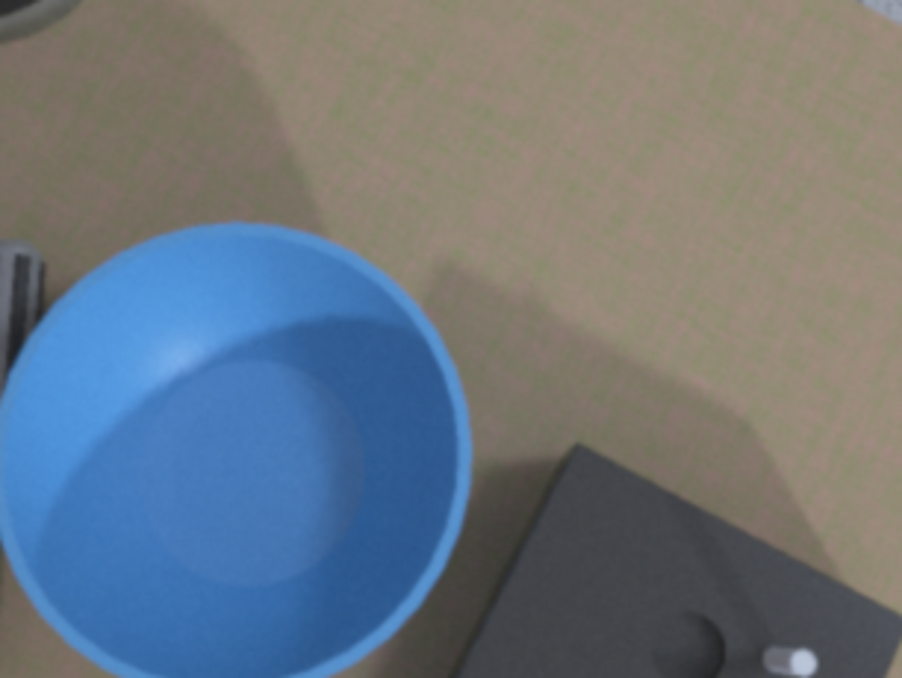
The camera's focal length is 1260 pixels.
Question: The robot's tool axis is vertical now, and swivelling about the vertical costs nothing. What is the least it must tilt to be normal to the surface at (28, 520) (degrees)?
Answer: 77 deg

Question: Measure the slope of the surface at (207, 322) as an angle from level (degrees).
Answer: 50 deg

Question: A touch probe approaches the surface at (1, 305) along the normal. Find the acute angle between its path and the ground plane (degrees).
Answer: 84 deg

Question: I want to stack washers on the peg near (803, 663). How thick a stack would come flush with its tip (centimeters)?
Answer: 2.2 cm

